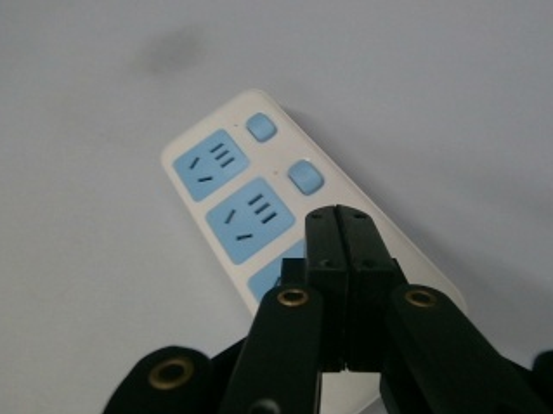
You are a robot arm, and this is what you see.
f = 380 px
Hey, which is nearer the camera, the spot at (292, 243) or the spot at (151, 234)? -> The spot at (292, 243)
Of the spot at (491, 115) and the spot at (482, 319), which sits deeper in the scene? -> The spot at (491, 115)
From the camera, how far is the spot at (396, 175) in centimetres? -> 19.6 centimeters
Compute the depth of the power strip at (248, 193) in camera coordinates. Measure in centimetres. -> 18.3 centimeters
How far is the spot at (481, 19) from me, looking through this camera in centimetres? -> 22.5 centimeters
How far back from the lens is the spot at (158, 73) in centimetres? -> 29.3 centimeters
